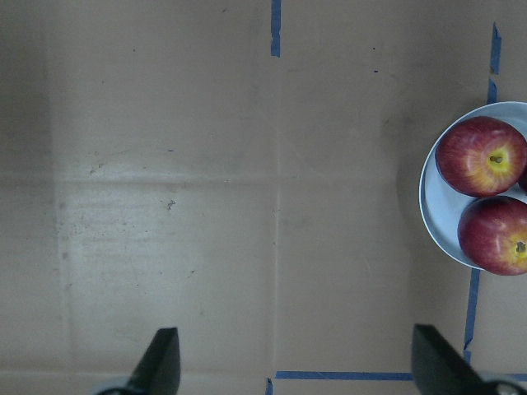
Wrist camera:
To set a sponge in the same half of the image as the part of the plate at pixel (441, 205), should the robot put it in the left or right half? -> right
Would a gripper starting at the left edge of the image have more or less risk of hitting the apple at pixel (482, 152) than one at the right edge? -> less
